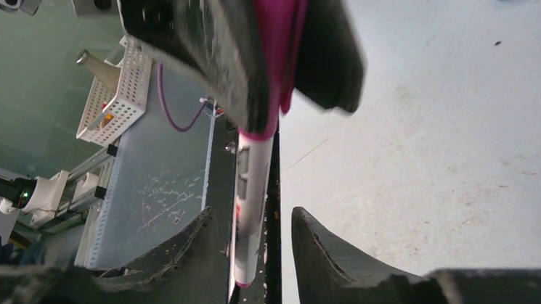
Please report the distance between the lens and the pen barrel located at x=253, y=149. Answer in a sentence.
The pen barrel located at x=253, y=149 sits 82 millimeters from the camera.
